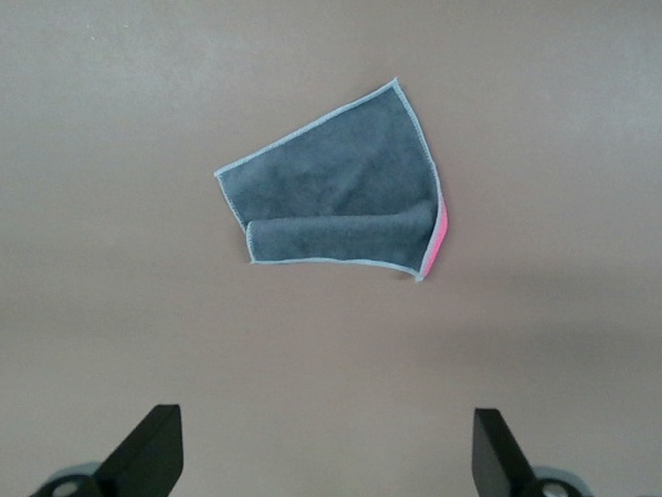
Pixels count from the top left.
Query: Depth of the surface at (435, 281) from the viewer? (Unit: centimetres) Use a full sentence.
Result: The photo places the surface at (435, 281) at a depth of 58.8 centimeters.
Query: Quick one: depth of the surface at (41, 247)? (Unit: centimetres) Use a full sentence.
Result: The distance between the lens and the surface at (41, 247) is 61.0 centimeters.
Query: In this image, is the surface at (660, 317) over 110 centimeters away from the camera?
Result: no
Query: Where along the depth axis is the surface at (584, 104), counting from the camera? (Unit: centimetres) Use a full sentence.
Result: The surface at (584, 104) has a depth from the camera of 53.4 centimeters.
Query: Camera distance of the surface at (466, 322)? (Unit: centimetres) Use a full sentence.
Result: The distance between the lens and the surface at (466, 322) is 59.5 centimeters.
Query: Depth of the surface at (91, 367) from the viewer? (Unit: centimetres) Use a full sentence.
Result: The scene depth at the surface at (91, 367) is 64.0 centimeters.
